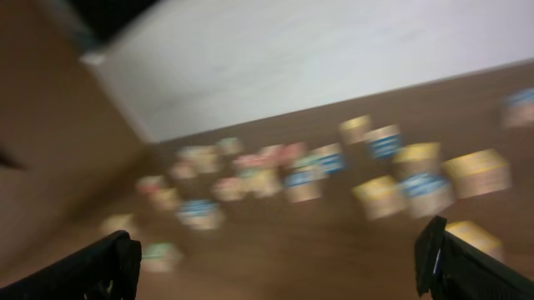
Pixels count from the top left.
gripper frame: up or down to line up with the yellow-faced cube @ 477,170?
down
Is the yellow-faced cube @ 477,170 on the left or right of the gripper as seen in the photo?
right
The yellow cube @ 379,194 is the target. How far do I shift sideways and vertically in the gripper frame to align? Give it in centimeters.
right by 12.8 cm, down by 10.2 cm
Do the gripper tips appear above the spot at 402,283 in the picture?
yes
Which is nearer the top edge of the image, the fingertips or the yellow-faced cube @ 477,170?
the yellow-faced cube @ 477,170
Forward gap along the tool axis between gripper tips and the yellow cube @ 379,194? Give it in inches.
7.3 in
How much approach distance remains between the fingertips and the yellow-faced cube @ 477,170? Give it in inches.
6.6 in
